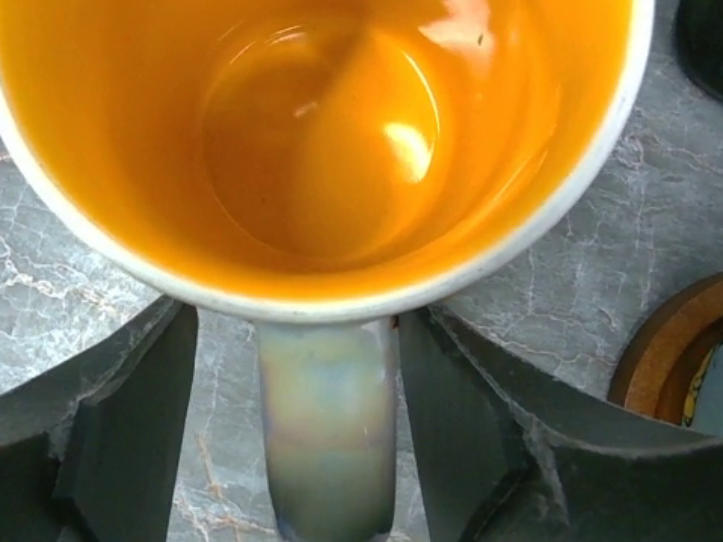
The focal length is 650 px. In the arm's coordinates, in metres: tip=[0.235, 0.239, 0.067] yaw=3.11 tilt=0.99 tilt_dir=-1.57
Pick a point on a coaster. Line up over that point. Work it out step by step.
Coaster: at (686, 326)
Spot straight below the gripper: (296, 300)
Offset right in the picture ≈ 0.112 m
Offset up in the picture ≈ -0.009 m
Picture right, in the arm's axes = (cos(yaw), sin(yaw)) = (cos(3.11), sin(3.11)) = (-1.000, 0.032)
Picture up, in the arm's axes = (-sin(yaw), cos(yaw)) = (-0.032, -1.000)
Move = offset right × picture right + offset up × picture up = 0.112 × (-1.000, 0.032) + (-0.009) × (-0.032, -1.000) = (-0.112, 0.013) m
Goal = tip + move = (0.235, 0.239) + (-0.112, 0.013) = (0.123, 0.252) m
Distance to move = √((-0.112)² + 0.013²) = 0.113 m
Lined up already (within 0.02 m)? 0.113 ≥ 0.02, so no
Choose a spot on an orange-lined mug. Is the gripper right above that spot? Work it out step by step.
Orange-lined mug: at (308, 52)
Spot straight below the gripper: (296, 300)
Offset right in the picture ≈ 0.002 m
Offset up in the picture ≈ 0.072 m
Picture right, in the arm's axes = (cos(yaw), sin(yaw)) = (cos(3.11), sin(3.11)) = (-1.000, 0.032)
Picture up, in the arm's axes = (-sin(yaw), cos(yaw)) = (-0.032, -1.000)
Move = offset right × picture right + offset up × picture up = 0.002 × (-1.000, 0.032) + 0.072 × (-0.032, -1.000) = (-0.004, -0.072) m
Goal = tip + move = (0.235, 0.239) + (-0.004, -0.072) = (0.231, 0.167) m
Distance to move = √((-0.004)² + (-0.072)²) = 0.072 m
Lined up (within 0.02 m)? 0.072 ≥ 0.02, so no
